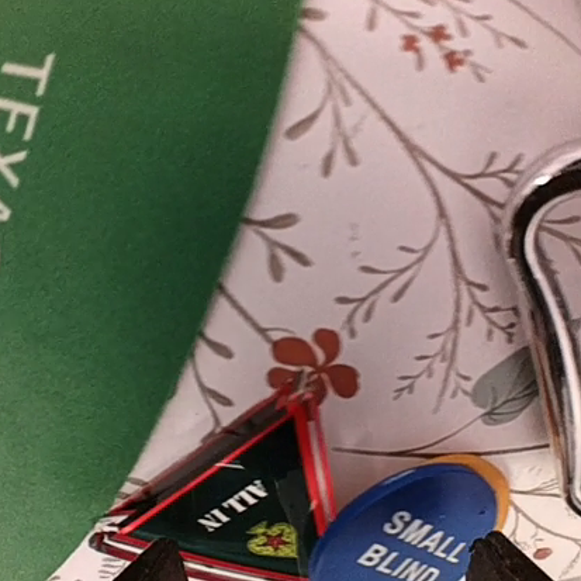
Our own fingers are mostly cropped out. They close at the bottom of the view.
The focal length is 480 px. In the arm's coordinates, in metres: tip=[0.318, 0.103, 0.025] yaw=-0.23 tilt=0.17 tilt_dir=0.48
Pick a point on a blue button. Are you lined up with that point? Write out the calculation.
Blue button: at (393, 552)
Spot straight below the gripper: (326, 555)
Gap right in the picture ≈ 0.015 m
Gap up in the picture ≈ -0.002 m
Picture right, in the arm's axes = (cos(yaw), sin(yaw)) = (cos(-0.23), sin(-0.23)) = (0.974, -0.228)
Picture up, in the arm's axes = (-sin(yaw), cos(yaw)) = (0.228, 0.974)
Move = gap right × picture right + gap up × picture up = 0.015 × (0.974, -0.228) + (-0.002) × (0.228, 0.974) = (0.014, -0.005) m
New position = tip + move = (0.318, 0.103) + (0.014, -0.005) = (0.332, 0.098) m
Length of the move = √(0.014² + (-0.005)²) = 0.015 m
Lined up (within 0.02 m)? 0.015 < 0.02, so yes
